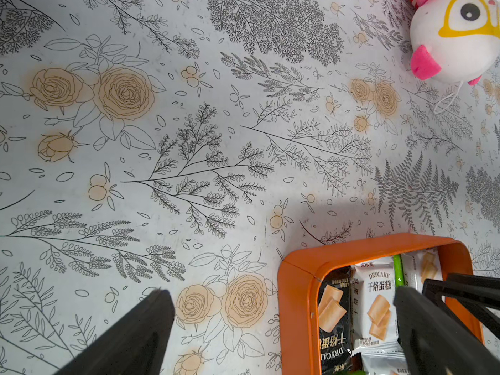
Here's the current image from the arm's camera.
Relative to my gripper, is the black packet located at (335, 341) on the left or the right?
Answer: right
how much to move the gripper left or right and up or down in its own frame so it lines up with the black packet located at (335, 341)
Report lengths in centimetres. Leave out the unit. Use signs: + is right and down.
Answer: [4.5, 11.8]
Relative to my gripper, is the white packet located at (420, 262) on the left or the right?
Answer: right
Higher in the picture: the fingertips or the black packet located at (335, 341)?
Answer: the fingertips
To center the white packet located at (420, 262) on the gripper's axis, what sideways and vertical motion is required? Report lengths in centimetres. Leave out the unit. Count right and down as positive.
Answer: [14.1, 10.4]
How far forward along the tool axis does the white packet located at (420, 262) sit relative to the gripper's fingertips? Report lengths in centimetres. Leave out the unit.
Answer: 11.0
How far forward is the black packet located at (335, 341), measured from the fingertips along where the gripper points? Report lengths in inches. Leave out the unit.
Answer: 1.9
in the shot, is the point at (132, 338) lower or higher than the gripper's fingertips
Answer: lower
